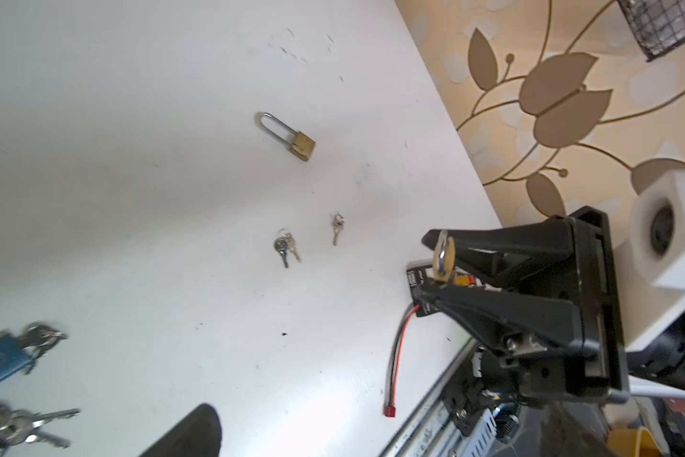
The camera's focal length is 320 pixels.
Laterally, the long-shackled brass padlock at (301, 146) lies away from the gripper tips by 97 millimeters to the left.
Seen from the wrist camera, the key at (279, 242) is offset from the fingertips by 114 millimeters to the left.
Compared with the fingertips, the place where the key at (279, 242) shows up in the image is higher.
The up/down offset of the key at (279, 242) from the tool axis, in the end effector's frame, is 78 millimeters down.
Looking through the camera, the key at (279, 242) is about 366 millimeters away.
